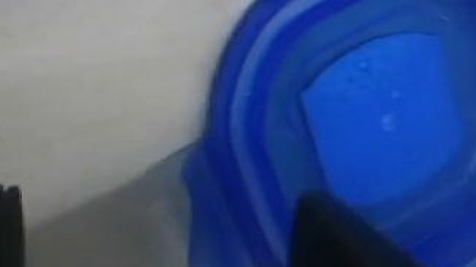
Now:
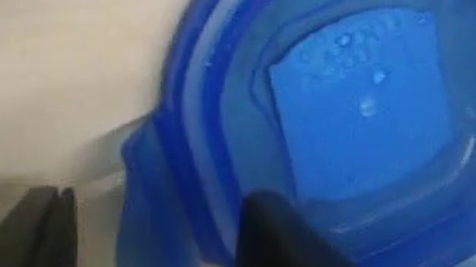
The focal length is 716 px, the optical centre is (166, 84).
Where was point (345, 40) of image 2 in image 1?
[364, 64]
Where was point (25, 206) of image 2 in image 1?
on the gripper
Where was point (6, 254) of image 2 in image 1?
on the gripper
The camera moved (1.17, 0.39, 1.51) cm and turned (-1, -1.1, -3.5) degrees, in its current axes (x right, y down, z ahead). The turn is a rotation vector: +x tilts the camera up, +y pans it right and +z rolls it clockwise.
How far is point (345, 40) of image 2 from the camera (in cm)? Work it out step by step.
In image 1: (364, 64)
Lens distortion: small
With the camera's turn undone = (364, 64) rotated by (1, 1.1, 3.5) degrees = (380, 64)
Disparity in x = 380 - 345 = 35 px
Pixels from centre = 380 - 166 = 214 px
Depth = (focal length · move right - pixels from centre · move ahead) / disparity = (716 · 1.17 - 214 · 1.51) / 35 = (837.72 - 323.14) / 35 = 514.58 / 35 = 14.7 cm
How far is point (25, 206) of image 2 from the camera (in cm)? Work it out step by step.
In image 1: it moves with the camera, so can't triangulate
Depth by eye ≈ 10.7 cm
